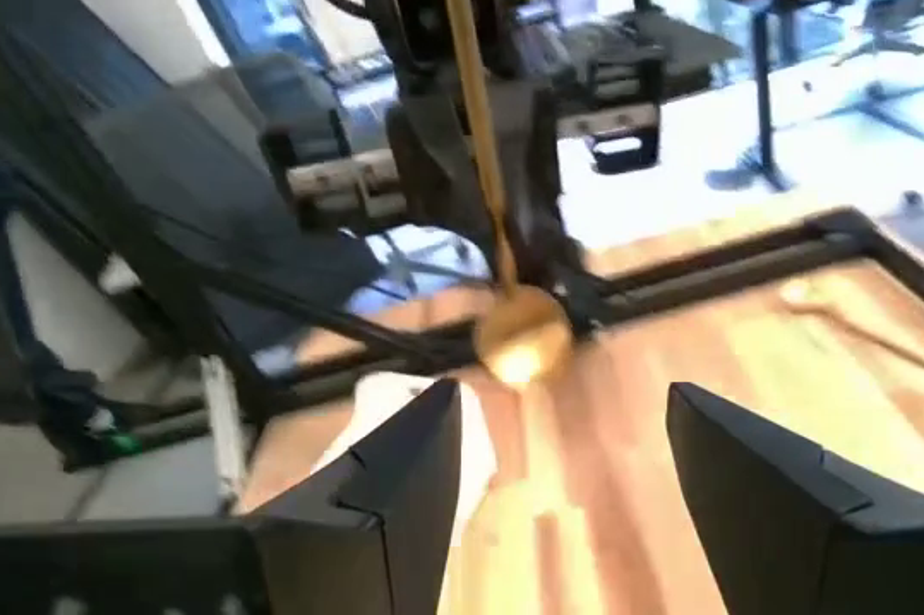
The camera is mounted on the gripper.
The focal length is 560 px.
What is the projected distance from the fingertips to the gold spoon at (522, 333) along the approach direction?
A) 0.108m
B) 0.053m
C) 0.223m
=> A
Gripper pointing at the gold spoon at (522, 333) with under 0.015m of offset from its axis?
A) No
B) Yes
=> A
